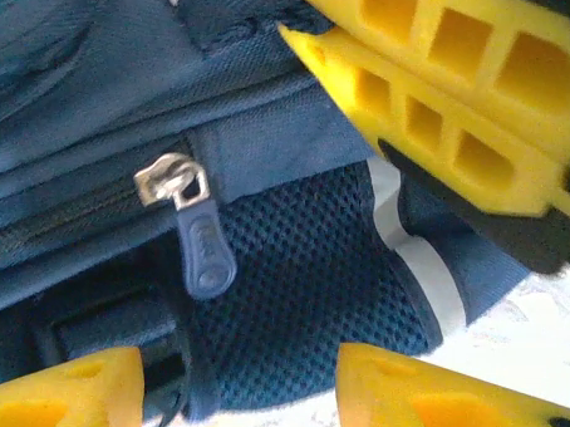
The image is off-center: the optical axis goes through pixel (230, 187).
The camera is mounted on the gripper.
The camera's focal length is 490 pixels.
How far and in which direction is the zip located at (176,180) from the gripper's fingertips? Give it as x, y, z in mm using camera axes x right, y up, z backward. (-14, 37, -24)
